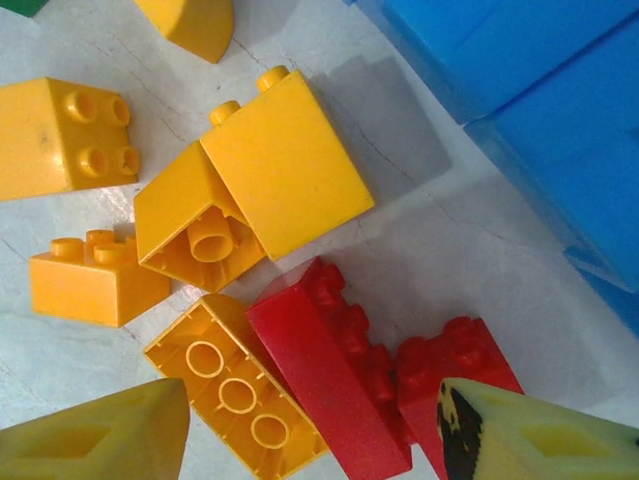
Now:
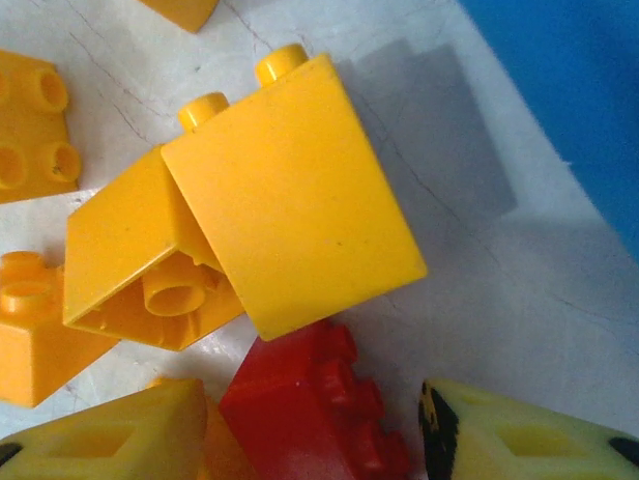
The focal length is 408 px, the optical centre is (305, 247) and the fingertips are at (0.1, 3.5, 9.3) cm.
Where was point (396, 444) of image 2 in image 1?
[381, 353]
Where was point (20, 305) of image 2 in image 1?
[107, 255]
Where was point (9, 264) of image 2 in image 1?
[92, 237]
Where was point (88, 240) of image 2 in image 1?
[150, 207]
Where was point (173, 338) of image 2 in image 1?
[210, 282]
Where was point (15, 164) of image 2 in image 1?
[101, 160]
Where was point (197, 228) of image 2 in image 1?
[225, 189]
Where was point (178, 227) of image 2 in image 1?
[212, 189]
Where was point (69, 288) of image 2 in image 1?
[140, 240]
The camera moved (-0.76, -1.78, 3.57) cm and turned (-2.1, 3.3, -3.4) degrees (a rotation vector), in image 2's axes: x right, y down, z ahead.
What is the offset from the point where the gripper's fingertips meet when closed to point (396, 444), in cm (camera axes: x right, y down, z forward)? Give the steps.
Same point in image 1: (381, 353)
Lens distortion: small
Corrected for the turn = (381, 353) rotated by (2.1, -3.3, 3.4) degrees = (351, 340)
Parallax in y = 340 - 444 = -104 px
Pixels from centre = 340 - 247 = 93 px
Depth = (focal length × move down - pixels from centre × move ahead) / parallax = (408 × (-1.78) - 93 × 3.57) / (-104) = (-726.24 - 332.01) / (-104) = -1058.25 / (-104) = 10.2 cm
Right of the camera = (x - centre x) × depth / focal length = (396 - 305) × 10.2 / 408 = 2.3 cm
Down from the camera = (y - centre y) × depth / focal length = (444 - 247) × 10.2 / 408 = 4.9 cm
From the fingertips = (right, down, depth) - fingertips = (2.3, 4.9, 10.2) - (0.1, 3.5, 9.3) = (2.2, 1.4, 0.9) cm
Is that point where the fingertips would close? maybe
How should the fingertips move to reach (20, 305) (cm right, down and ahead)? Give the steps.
Same point in image 1: (107, 255)
Lens distortion: small
Corrected for the turn = (107, 255) rotated by (2.1, -3.3, 3.4) degrees = (77, 227)
Parallax in y = 227 - 305 = -78 px
Pixels from centre = 227 - 247 = -20 px
Depth = (focal length × move down - pixels from centre × move ahead) / parallax = (408 × (-1.78) - (-20) × 3.57) / (-78) = (-726.24 - (-71.4)) / (-78) = -654.84 / (-78) = 8.4 cm
Right of the camera = (x - centre x) × depth / focal length = (20 - 305) × 8.4 / 408 = -5.9 cm
Down from the camera = (y - centre y) × depth / focal length = (305 - 247) × 8.4 / 408 = 1.2 cm
From the fingertips = (right, down, depth) - fingertips = (-5.9, 1.2, 8.4) - (0.1, 3.5, 9.3) = (-6.0, -2.3, -0.9) cm
Is that point where the fingertips would close? no
